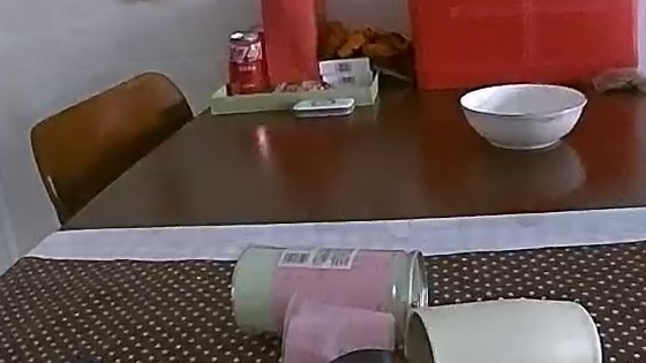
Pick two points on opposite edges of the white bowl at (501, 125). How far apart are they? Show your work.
True span ≈ 14.9 cm
Edges: (466, 117), (579, 117)
Apparent span = 579 − 466 = 113 px
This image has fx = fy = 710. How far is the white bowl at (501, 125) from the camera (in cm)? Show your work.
Depth = focal length × true span ÷ apparent span = 710 × 14.9 ÷ 113 = 93.6 cm
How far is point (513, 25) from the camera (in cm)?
124.3
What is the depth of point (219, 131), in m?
1.118
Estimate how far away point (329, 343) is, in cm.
42.9
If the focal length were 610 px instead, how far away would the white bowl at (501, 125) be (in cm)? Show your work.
Depth = focal length × true span ÷ apparent span = 610 × 14.9 ÷ 113 = 80.4 cm
